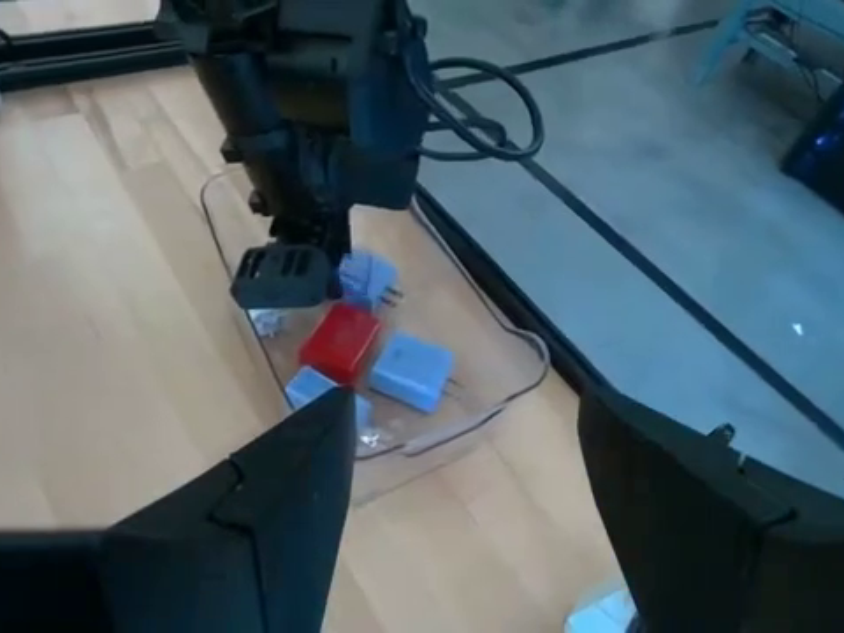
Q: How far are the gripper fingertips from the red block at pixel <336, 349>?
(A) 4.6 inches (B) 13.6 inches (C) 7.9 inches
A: (B) 13.6 inches
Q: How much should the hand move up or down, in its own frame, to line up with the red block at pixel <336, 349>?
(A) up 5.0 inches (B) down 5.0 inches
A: (B) down 5.0 inches
